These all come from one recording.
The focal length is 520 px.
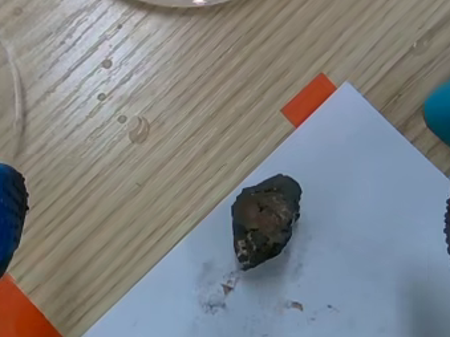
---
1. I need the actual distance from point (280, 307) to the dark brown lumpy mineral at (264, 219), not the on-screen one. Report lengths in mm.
33
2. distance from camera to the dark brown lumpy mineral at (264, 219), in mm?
142
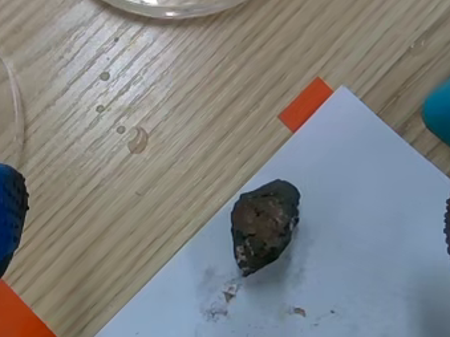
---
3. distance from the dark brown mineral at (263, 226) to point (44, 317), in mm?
72
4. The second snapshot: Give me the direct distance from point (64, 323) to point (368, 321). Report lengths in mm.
90
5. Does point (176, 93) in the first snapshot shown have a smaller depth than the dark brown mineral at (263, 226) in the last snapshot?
No
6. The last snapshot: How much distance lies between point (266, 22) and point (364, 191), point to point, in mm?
64
